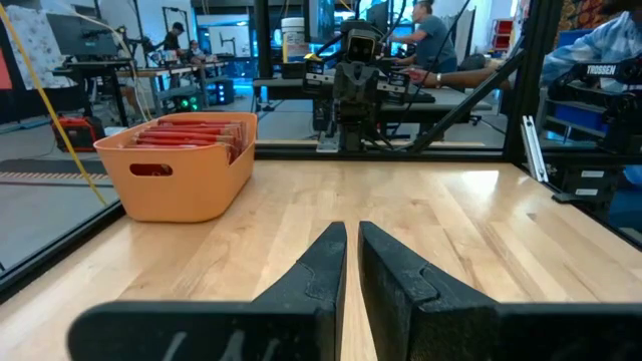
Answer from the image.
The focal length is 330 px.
Give me the range from the camera to the point at 202,65.
a. 486 centimetres b. 130 centimetres c. 251 centimetres d. 67 centimetres
Answer: a. 486 centimetres
farther from camera: the point at 353,130 or the point at 420,227?
a. the point at 353,130 b. the point at 420,227
Answer: a. the point at 353,130
What's the distance to the point at 234,295 from the camera position?
a. 23 centimetres b. 34 centimetres c. 10 centimetres d. 15 centimetres
Answer: b. 34 centimetres
What distance is there between the point at 202,65 and the point at 294,258?
a. 1807 centimetres b. 965 centimetres c. 515 centimetres
Answer: c. 515 centimetres
What is the distance between the camera and the point at 175,105?
a. 295 centimetres b. 121 centimetres c. 460 centimetres d. 189 centimetres
Answer: c. 460 centimetres
